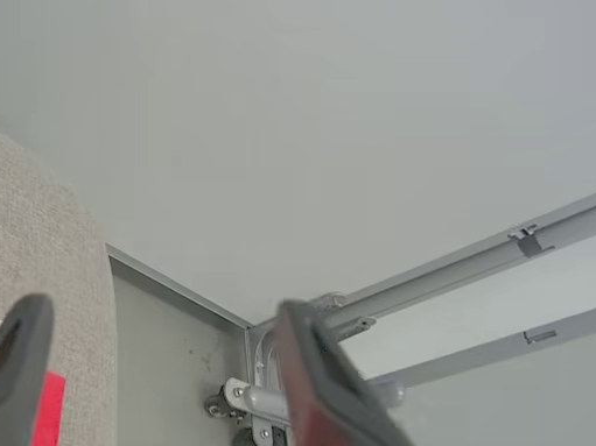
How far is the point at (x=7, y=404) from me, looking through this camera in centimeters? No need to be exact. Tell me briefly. Depth: 7 cm.
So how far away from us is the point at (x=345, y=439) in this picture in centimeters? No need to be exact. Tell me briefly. About 8 cm.
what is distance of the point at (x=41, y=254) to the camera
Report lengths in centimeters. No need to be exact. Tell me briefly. Maybe 31 cm.
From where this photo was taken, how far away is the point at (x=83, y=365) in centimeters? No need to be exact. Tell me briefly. The camera is 30 cm from the point at (x=83, y=365).
